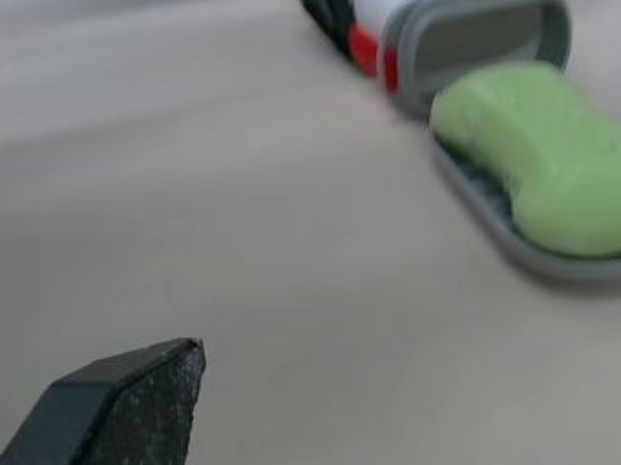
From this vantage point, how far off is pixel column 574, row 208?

7.1 inches

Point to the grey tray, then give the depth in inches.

column 495, row 228, 8.0 inches

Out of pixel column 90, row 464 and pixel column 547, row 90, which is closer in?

Pixel column 90, row 464

